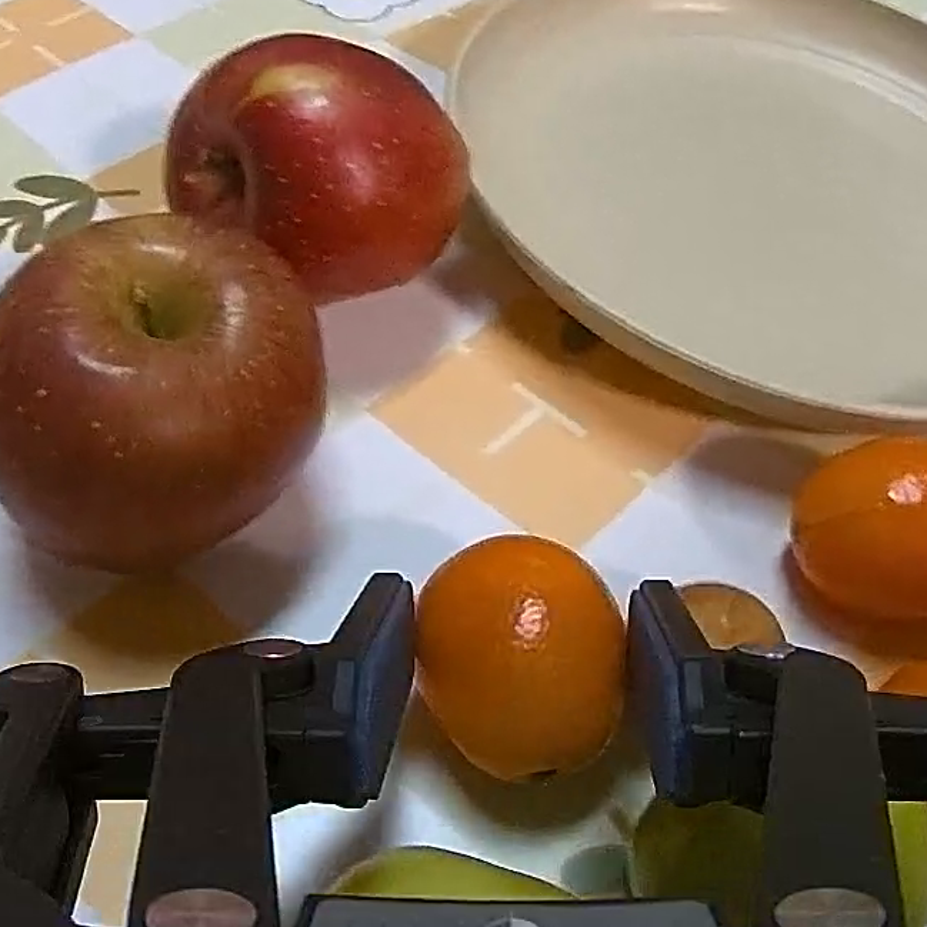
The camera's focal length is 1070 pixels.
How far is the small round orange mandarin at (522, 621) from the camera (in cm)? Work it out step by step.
Real size ≈ 3.8 cm
Edges: (522, 534), (522, 780)
Apparent size = 780 - 534 = 246 px
Distance = focal length · real size / apparent size = 1070 · 3.8 / 246 = 16.5 cm
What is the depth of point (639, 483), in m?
0.227
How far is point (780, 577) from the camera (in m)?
0.214
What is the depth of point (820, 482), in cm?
20.3
